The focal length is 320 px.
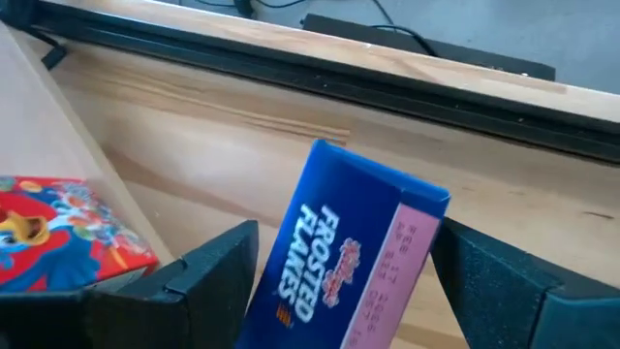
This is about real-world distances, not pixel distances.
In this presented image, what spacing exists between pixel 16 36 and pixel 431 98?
28.4cm

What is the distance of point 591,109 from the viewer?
0.597 feet

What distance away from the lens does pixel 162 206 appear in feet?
0.766

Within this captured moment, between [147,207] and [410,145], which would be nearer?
[410,145]

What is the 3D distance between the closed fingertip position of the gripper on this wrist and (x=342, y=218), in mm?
20

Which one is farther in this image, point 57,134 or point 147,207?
point 147,207

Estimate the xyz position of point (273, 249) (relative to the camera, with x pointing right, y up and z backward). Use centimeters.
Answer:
(-1.3, -2.3, -9.6)

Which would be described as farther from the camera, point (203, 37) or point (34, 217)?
point (203, 37)

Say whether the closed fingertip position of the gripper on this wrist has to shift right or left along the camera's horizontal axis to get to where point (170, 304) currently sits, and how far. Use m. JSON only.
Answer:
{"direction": "left", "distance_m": 0.036}

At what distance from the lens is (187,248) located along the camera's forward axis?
228 mm

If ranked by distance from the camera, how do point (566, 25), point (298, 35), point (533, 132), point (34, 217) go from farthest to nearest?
point (566, 25)
point (298, 35)
point (533, 132)
point (34, 217)

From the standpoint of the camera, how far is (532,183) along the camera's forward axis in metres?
0.197

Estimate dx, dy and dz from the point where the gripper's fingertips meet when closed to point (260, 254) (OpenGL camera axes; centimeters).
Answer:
(-4.9, -3.7, -11.1)

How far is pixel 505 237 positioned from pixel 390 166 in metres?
0.084

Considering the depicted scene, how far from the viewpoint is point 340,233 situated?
0.090 meters

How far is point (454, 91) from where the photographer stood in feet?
0.636

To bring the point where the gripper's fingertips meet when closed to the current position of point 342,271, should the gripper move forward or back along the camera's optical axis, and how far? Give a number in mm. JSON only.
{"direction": "back", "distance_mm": 20}

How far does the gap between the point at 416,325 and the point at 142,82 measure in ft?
0.871

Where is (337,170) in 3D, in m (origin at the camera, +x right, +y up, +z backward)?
(0.006, 0.002, -0.093)

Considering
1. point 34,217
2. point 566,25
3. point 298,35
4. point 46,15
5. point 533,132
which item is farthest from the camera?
point 566,25

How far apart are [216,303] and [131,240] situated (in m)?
0.135

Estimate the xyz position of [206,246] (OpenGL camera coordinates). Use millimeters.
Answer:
(-28, -18, -80)

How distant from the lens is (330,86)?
0.695 ft

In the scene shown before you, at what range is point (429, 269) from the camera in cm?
20.2

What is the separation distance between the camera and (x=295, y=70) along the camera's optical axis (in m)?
0.214

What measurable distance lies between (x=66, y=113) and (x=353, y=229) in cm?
21.1

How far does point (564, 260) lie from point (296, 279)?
0.188 meters
